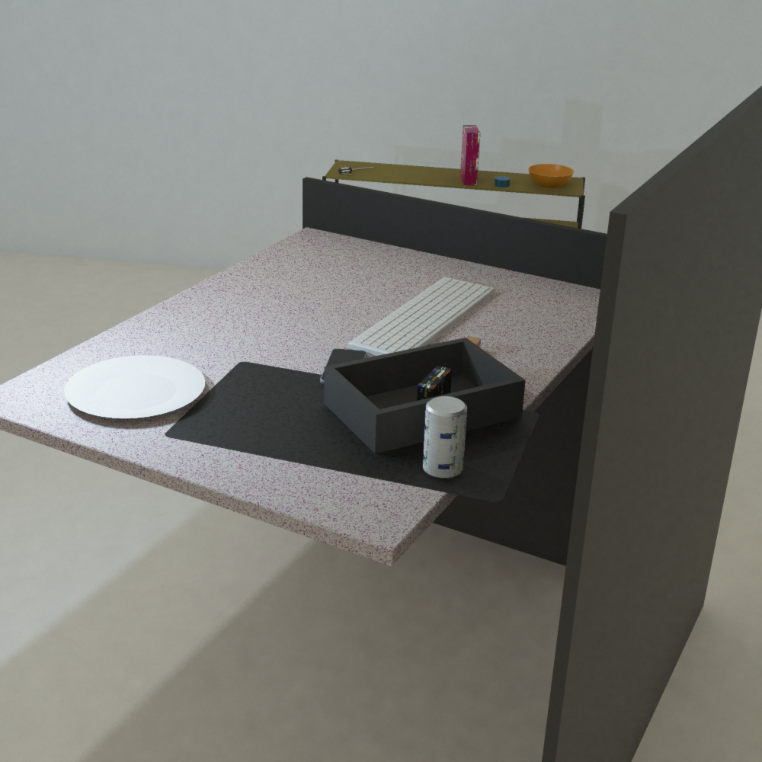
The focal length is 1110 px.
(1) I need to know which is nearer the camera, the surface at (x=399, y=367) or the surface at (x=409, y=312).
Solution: The surface at (x=399, y=367).
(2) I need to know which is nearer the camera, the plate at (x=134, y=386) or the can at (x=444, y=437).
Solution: The can.
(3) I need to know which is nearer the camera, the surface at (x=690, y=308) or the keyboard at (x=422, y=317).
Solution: The surface at (x=690, y=308).
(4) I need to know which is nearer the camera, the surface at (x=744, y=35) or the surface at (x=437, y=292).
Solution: The surface at (x=437, y=292).
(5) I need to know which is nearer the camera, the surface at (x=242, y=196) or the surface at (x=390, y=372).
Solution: The surface at (x=390, y=372).
